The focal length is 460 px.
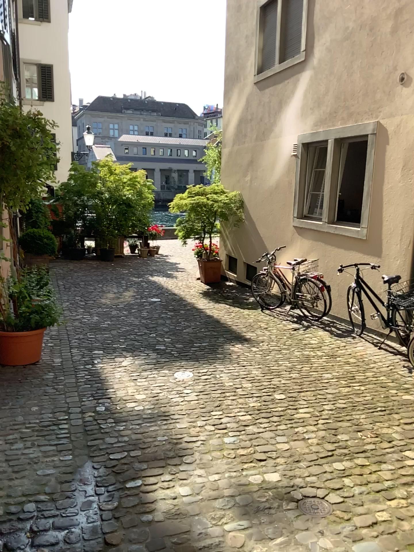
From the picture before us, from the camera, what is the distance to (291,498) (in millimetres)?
2609

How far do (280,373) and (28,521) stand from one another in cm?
280

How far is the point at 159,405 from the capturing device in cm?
380

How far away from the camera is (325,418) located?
361 cm

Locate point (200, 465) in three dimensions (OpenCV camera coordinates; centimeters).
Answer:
(-5, 121, 291)

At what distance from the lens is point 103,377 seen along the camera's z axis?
14.3 feet

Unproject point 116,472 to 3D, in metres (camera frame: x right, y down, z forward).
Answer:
(-0.56, 1.21, 2.82)

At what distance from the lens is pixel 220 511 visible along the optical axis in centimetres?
249

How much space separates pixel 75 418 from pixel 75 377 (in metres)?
0.86

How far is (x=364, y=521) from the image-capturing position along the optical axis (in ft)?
7.88

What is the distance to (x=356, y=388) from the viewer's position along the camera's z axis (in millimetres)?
4238

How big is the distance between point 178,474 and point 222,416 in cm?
87

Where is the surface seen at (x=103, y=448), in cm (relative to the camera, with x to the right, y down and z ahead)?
(-70, 117, 309)

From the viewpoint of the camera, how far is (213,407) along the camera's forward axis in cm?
378

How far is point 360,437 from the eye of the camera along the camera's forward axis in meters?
3.31
